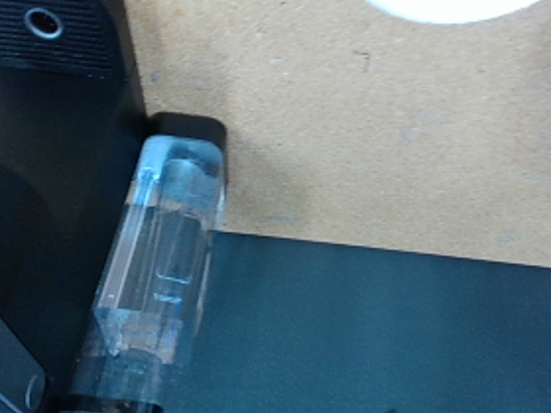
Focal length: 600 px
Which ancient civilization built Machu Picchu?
The Inca
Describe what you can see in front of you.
I see a tan, board-like surface above a dark blue-green one, with part of something white and rounded at the top edge. On the left there is a black piece of equipment, and next to it a long clear piece with a black end.
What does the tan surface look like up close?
It has a fine, speckled texture with a few small dark and bluish marks.
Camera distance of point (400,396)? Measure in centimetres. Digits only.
66.5
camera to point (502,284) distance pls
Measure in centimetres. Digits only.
73.6
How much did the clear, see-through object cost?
I can't tell its price from a photo.
